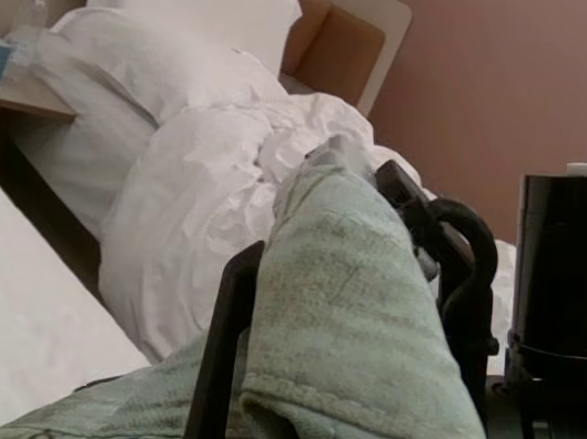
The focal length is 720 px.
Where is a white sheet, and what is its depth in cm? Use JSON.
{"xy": [82, 153], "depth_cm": 160.9}
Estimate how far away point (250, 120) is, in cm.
146.8
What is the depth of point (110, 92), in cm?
160.8
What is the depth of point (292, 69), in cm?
257.6
